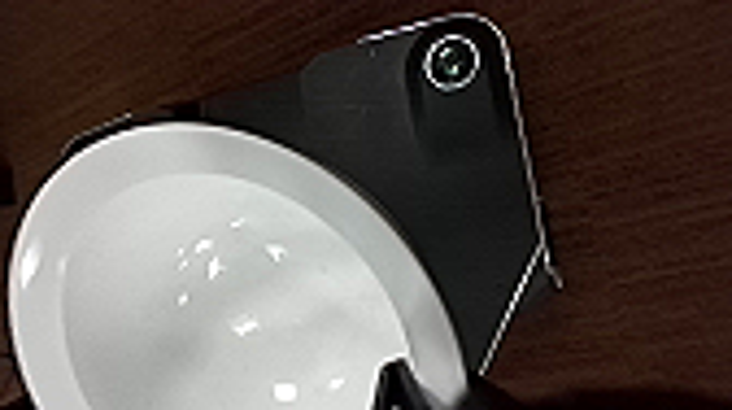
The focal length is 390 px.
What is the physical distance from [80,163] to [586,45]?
622 millimetres

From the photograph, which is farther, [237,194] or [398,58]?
[398,58]

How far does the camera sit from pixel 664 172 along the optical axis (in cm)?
55.5

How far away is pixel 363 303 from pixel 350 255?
0.02 metres

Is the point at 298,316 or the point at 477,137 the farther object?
the point at 477,137

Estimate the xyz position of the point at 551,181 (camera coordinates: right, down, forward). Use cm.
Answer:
(28.6, -3.7, 60.6)

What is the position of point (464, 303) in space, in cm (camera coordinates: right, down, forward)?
(9.7, 9.7, 38.7)

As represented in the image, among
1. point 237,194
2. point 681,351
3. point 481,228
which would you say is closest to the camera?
point 237,194

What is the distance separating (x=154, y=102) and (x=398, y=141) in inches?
25.34

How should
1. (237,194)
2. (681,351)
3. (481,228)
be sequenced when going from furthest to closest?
1. (681,351)
2. (481,228)
3. (237,194)

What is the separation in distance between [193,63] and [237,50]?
4.16 inches

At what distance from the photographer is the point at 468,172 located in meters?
0.39

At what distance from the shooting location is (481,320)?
378mm

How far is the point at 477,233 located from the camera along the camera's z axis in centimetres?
38.7

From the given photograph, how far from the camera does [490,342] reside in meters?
0.37

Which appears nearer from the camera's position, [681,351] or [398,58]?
[398,58]

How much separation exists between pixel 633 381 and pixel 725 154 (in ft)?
1.17

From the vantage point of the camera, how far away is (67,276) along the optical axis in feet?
0.51

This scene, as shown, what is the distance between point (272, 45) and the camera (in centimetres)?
71.5

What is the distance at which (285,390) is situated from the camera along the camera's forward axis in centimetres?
15.7

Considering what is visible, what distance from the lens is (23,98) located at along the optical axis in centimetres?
93.3

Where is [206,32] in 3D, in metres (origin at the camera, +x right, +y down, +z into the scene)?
(-0.304, -0.331, 0.756)

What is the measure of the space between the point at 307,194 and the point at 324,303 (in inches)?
1.79
